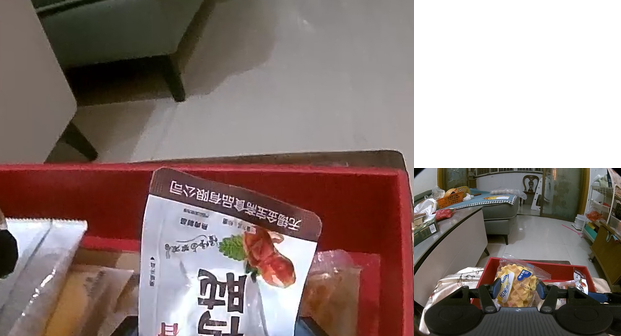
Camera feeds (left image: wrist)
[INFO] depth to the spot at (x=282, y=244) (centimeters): 15.0
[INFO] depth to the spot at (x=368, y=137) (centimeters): 73.4
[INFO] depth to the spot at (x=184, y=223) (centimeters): 14.5
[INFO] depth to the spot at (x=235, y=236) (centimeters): 14.8
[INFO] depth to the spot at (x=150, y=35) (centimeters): 78.6
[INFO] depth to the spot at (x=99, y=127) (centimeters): 90.0
